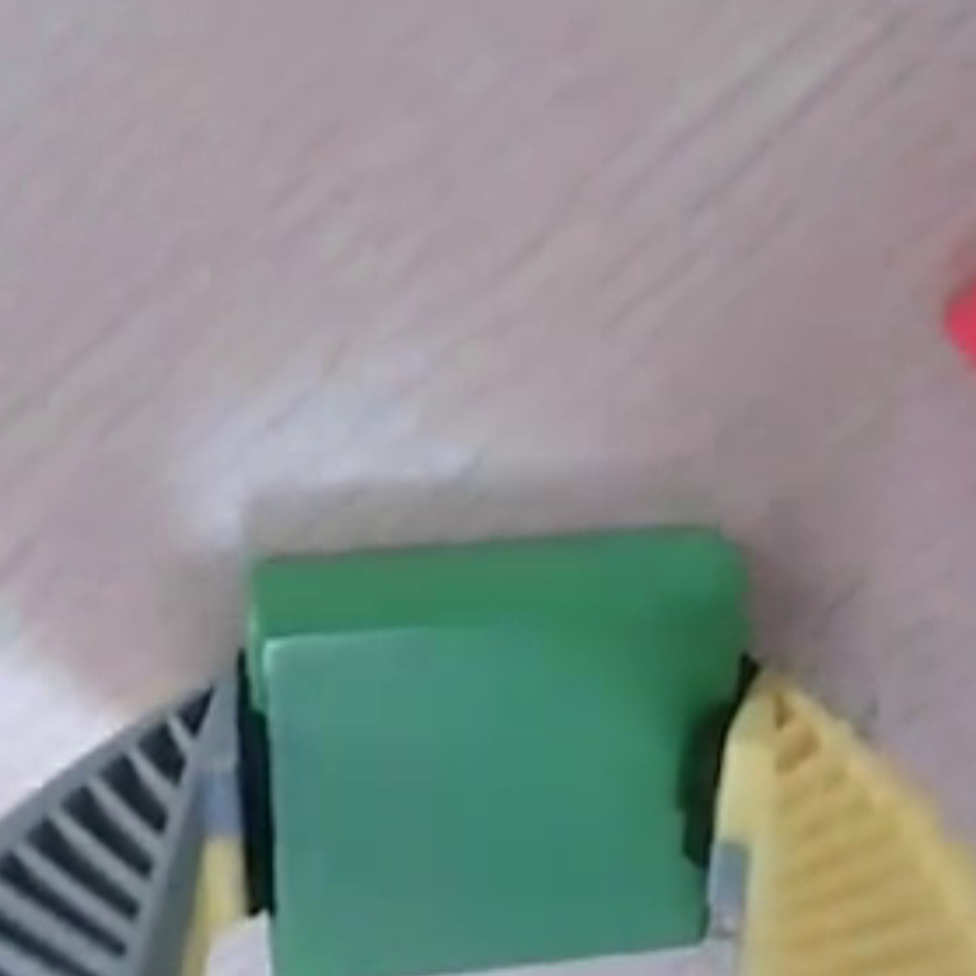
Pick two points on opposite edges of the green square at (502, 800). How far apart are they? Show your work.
Real span ≈ 3.7 cm
Opposite edges: (481, 544), (516, 966)
Apparent span = √((516 − 481)² + (966 − 544)²) = 423 px
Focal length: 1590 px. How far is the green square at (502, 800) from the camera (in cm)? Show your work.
Depth = focal length × real span ÷ apparent span = 1590 × 3.7 ÷ 423 = 13.9 cm
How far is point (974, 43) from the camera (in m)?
0.120
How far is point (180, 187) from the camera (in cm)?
11.7
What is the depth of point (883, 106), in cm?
12.2
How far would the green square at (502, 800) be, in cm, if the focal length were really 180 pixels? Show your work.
Depth = focal length × real span ÷ apparent span = 180 × 3.7 ÷ 423 = 1.6 cm
